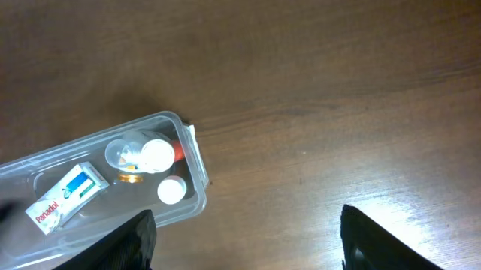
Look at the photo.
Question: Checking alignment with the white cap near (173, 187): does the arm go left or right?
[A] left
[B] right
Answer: A

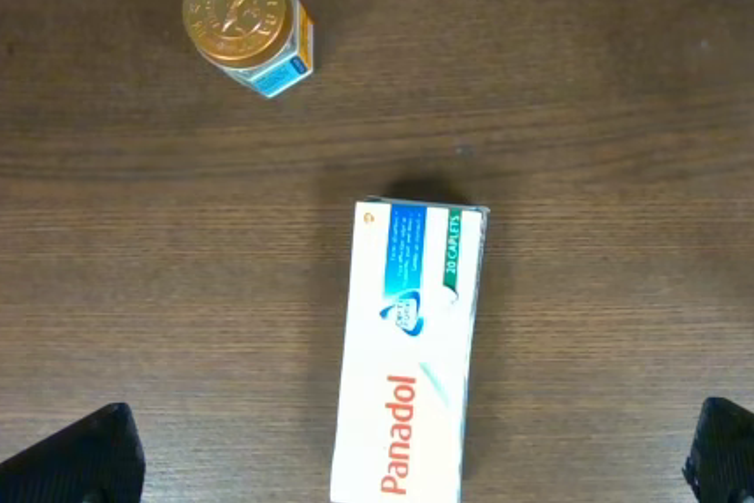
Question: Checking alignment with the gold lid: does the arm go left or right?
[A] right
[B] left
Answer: B

